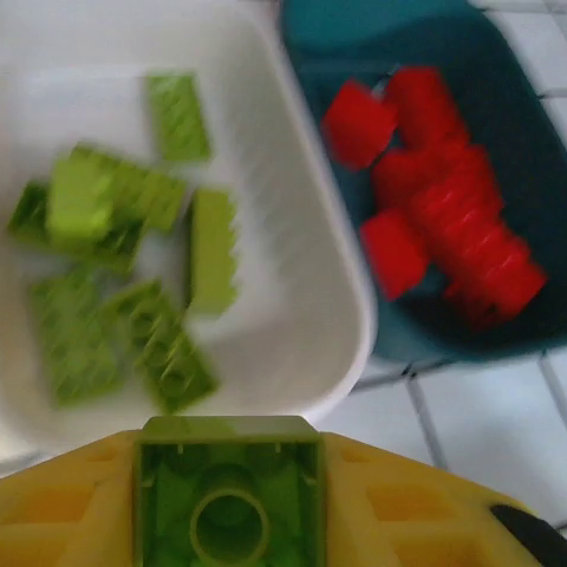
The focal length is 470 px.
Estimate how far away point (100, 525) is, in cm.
6.3
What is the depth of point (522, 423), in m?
0.277
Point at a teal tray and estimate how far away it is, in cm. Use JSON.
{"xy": [340, 40], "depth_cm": 32.1}
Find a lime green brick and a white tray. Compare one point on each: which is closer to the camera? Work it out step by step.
Lime green brick: pixel (212, 260), depth ≈ 23.1 cm
White tray: pixel (38, 77), depth ≈ 27.4 cm
Comparison: 23.1 < 27.4
Closer to the camera: lime green brick
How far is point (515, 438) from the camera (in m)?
0.273
